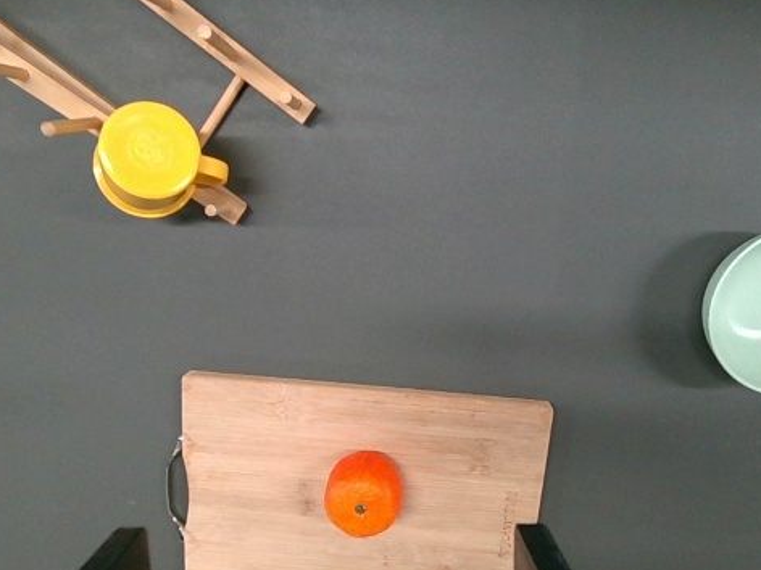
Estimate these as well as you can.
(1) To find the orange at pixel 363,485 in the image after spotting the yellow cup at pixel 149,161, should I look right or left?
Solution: Right
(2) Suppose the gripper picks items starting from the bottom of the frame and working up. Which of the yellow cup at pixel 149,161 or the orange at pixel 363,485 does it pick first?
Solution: The orange
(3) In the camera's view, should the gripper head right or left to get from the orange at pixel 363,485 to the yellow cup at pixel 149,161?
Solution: Left
